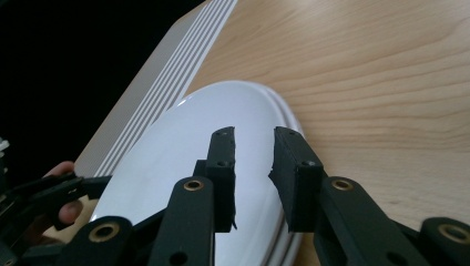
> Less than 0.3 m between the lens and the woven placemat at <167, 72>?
No
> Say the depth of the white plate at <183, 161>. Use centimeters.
21.8 cm
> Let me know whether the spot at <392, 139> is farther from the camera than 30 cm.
No
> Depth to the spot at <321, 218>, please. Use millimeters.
71 mm
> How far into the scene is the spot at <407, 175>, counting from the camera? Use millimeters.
108 mm
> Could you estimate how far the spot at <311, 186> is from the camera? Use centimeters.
7.3 cm
